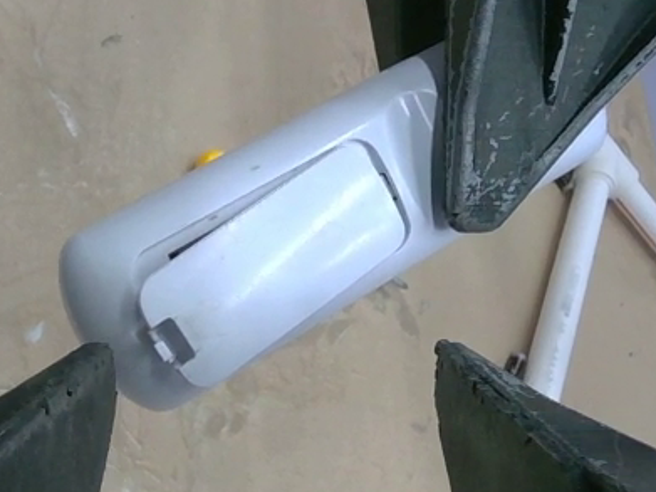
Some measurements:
**am i right that pixel (32, 220) is further from camera than pixel (614, 19)
Return JSON.**
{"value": true}

**Which one is more distant from the lens: pixel (150, 207) or pixel (467, 306)? Return JSON.**
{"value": "pixel (467, 306)"}

